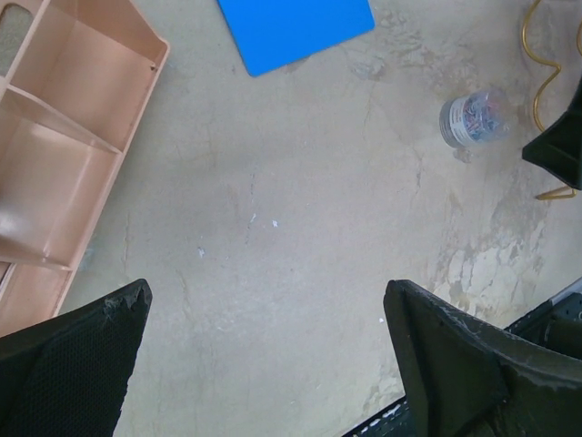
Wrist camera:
From the camera's point of view, is point (147, 137) or point (466, 213) farther away? Answer: Point (466, 213)
Looking at this photo, what's the depth of point (512, 127)? Answer: Around 52.5 centimetres
distance camera point (73, 389) Answer: Around 9.6 centimetres
From where this photo was taken, how far away is point (565, 270)? Answer: Around 59.9 centimetres
Tell me the distance from the camera to point (240, 135). Answer: Around 33.7 centimetres
If I'm looking through this camera, how far away is point (122, 272)? Answer: Around 29.3 centimetres
